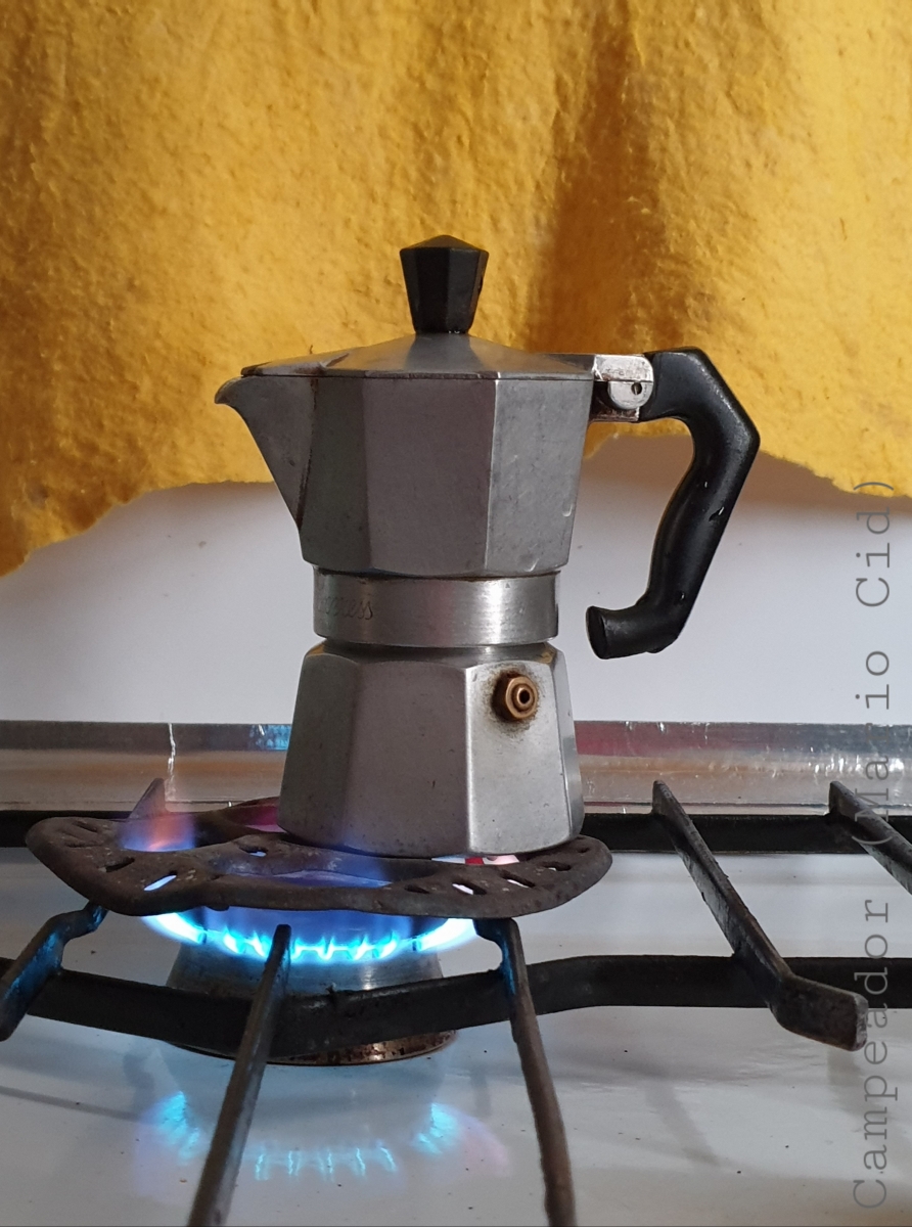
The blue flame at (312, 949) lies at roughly 47.1cm from the camera.
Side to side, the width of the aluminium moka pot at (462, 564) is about 10.1cm.
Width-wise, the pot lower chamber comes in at 7.3cm.
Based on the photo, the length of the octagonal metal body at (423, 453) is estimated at 9.3cm.
